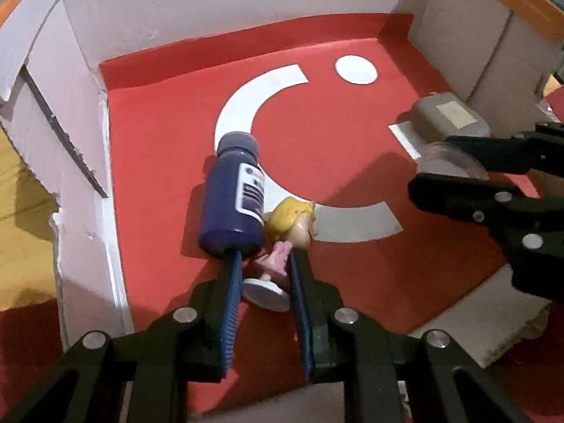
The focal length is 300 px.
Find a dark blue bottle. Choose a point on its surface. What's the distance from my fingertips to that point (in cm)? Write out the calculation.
Where the fingertips would meet: at (264, 259), depth ≈ 13.1 cm
Dark blue bottle: at (232, 223), depth ≈ 11.3 cm
Forward = object depth - fingertip depth = 11.3 - 13.1 = -1.8 cm
Right of the fingertips ≈ -1.2 cm
Down from the fingertips ≈ -1.8 cm
Total distance = √(forward² + right² + down²) = √((-1.8)² + (-1.2)² + (-1.8)²) = 2.8 cm
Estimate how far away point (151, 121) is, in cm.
17.7
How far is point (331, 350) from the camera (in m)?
0.070
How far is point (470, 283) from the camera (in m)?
0.121
